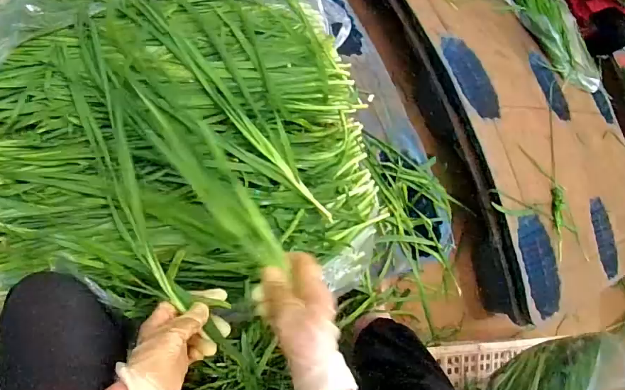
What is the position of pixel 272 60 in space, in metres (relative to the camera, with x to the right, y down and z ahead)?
(-0.046, -0.187, 0.588)

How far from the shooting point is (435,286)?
1008 mm

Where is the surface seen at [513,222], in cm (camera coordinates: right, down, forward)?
(46.2, 3.9, 92.0)

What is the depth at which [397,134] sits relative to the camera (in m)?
0.933

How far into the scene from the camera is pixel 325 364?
1.208 ft

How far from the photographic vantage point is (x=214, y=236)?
0.479m

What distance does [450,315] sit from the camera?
1015mm

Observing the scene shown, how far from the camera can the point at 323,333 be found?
0.386m

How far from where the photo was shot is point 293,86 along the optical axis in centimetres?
58.1

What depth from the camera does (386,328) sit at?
0.719m

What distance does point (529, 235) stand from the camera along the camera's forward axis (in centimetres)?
92.9
